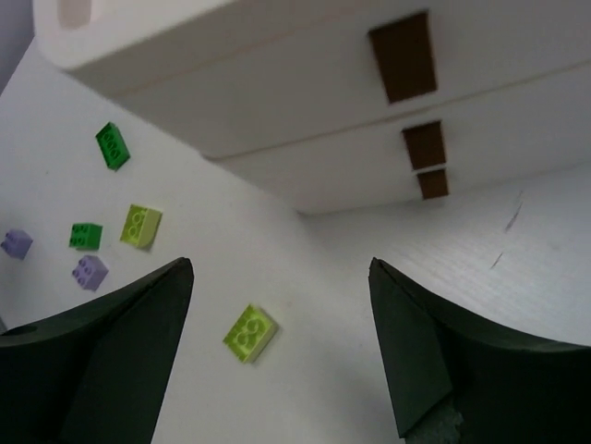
Measuring each object's horizontal distance from the right edge of the image, which is farther, the dark green brick at 114,148 or the yellow-green lego at 253,330? -> the dark green brick
Coming at the dark green brick at 114,148 from the side nearest the gripper: is that from the right or left in the image? -> right
Ranking the objects by how close they appear to the image's bottom edge, closest first, does the dark green brick at 114,148 rank above the yellow-green lego at 253,330? -> no
